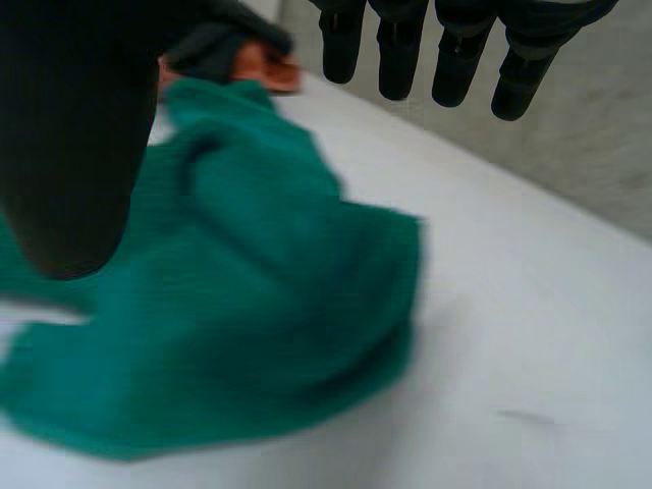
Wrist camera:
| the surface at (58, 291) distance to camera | 21.7 centimetres. |
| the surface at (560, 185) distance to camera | 64.1 centimetres. |
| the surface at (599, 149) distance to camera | 59.5 centimetres. |
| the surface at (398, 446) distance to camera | 20.0 centimetres. |
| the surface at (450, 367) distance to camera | 25.4 centimetres. |
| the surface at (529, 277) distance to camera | 37.8 centimetres. |
